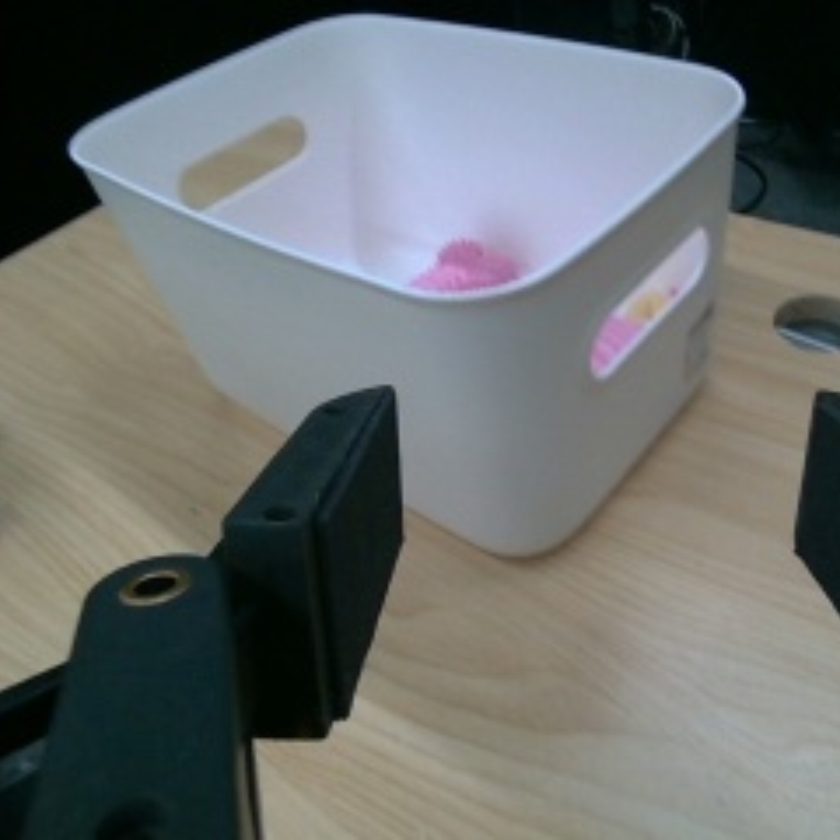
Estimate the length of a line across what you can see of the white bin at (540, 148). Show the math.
Physical size ≈ 25.4 cm
Edge pixels: (128, 238), (710, 323)
Size in the image = √((710 − 128)² + (323 − 238)²) = 588 px
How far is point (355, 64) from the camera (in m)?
0.421
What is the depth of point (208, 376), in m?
0.400
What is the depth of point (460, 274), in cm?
43.0
